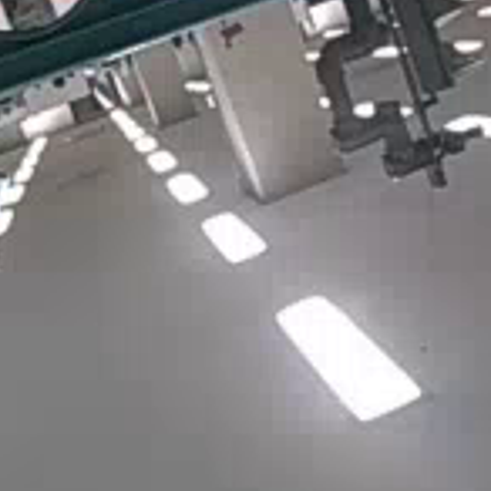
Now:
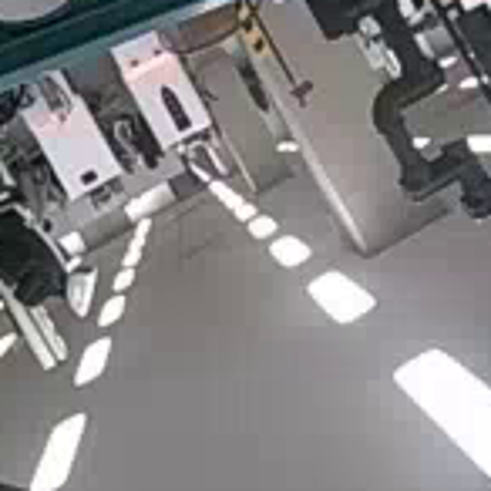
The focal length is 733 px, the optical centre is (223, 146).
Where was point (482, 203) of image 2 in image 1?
[403, 163]
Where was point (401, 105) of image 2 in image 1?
[345, 60]
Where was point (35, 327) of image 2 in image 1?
out of view
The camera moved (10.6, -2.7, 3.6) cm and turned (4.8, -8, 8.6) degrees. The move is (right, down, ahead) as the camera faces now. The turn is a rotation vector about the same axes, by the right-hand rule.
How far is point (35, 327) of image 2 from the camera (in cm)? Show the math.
Same point in image 1: out of view, so can't triangulate
Estimated depth ≈ 250.6 cm
